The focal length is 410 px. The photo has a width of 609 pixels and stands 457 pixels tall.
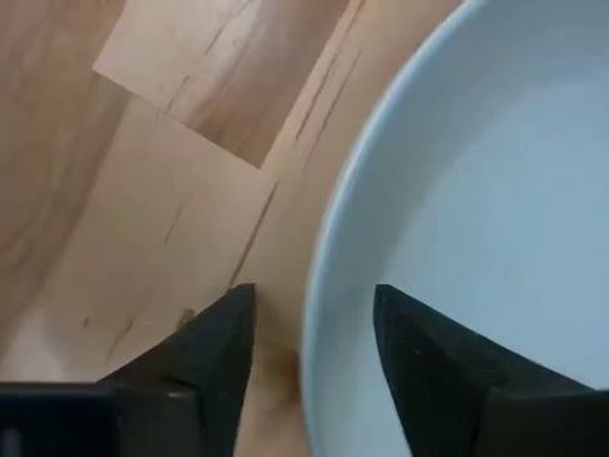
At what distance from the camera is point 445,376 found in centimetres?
7.0

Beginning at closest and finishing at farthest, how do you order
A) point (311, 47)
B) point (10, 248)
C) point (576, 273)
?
point (10, 248), point (311, 47), point (576, 273)

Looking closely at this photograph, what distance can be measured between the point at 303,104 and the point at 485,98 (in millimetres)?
47

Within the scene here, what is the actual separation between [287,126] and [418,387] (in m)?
0.067

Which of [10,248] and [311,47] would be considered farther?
[311,47]

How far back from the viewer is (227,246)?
0.103m

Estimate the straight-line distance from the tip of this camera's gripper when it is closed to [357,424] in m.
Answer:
0.036

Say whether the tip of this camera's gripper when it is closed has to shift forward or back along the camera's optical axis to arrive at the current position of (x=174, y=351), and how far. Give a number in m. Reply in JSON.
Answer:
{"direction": "back", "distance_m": 0.043}

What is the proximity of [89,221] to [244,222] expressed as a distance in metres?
0.036

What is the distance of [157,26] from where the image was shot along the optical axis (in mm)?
89

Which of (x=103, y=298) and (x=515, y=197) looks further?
(x=515, y=197)

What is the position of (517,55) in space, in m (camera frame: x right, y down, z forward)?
(0.054, -0.044, 0.107)

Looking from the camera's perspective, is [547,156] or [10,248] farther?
[547,156]

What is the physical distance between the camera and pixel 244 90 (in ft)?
0.326

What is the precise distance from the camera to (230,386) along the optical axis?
0.244 ft

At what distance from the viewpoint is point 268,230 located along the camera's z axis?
0.107 metres

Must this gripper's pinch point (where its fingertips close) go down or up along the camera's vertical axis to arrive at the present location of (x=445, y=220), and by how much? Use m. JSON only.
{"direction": "up", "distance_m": 0.022}

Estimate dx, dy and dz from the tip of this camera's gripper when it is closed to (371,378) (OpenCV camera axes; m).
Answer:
(0.014, 0.021, 0.004)

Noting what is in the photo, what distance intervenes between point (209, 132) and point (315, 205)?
3.3cm

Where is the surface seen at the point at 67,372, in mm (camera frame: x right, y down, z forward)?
(-54, 33, 90)

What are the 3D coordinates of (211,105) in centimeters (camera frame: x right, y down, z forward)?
(-2.2, -2.9, 9.7)

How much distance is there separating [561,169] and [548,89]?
0.076 ft

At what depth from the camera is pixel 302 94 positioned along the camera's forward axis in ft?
0.346

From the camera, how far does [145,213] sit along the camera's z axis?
94 mm

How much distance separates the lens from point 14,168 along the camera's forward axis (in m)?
0.082

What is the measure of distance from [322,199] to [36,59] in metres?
0.073

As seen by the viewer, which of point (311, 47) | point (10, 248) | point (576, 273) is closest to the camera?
point (10, 248)
